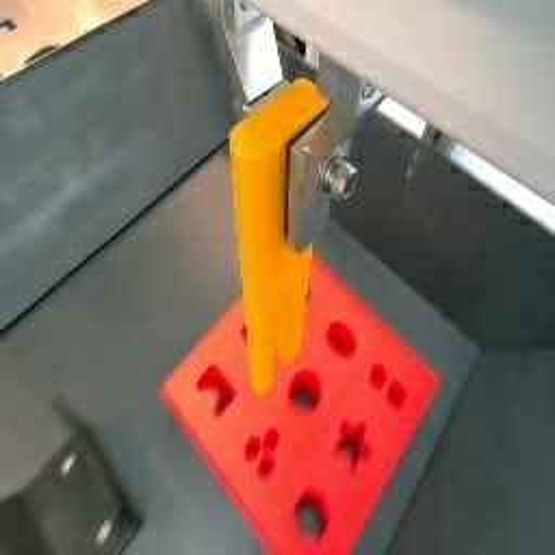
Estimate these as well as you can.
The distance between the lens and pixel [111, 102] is 54 cm.
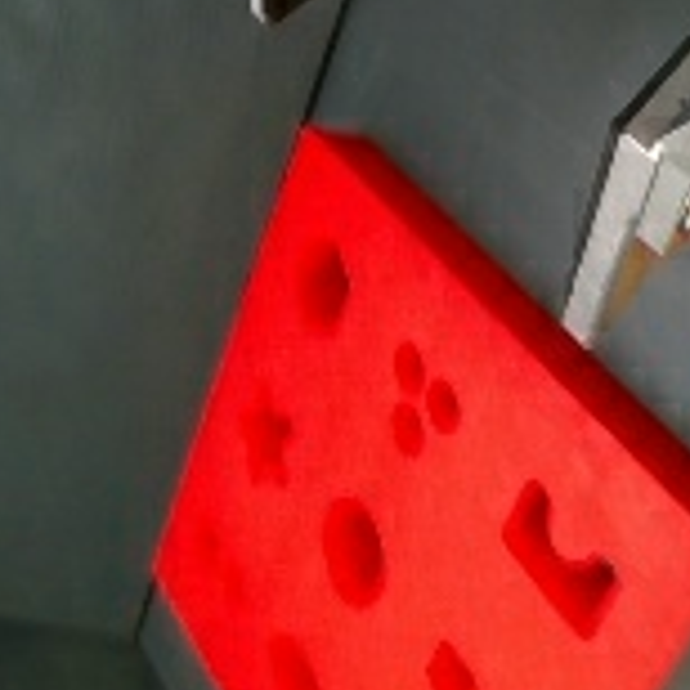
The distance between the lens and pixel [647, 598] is 26 cm.
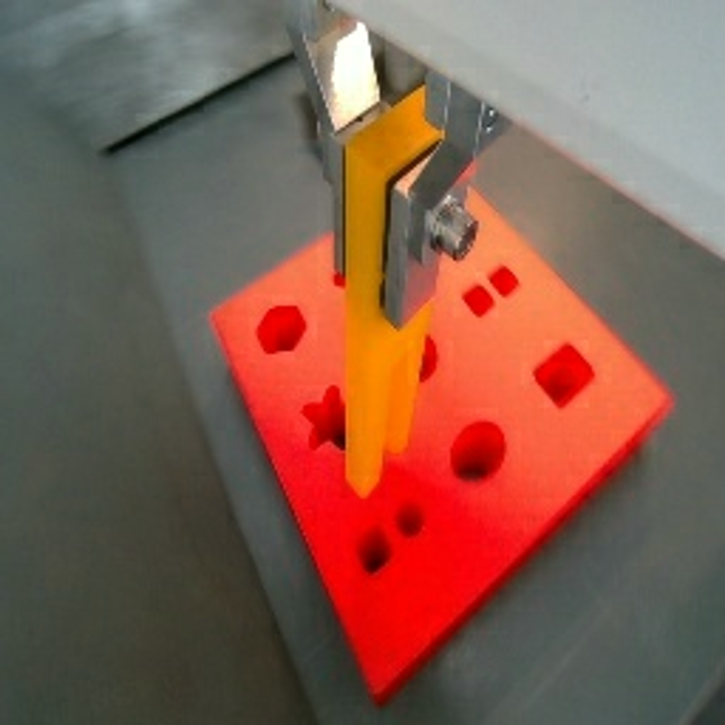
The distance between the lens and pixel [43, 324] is 30 cm.
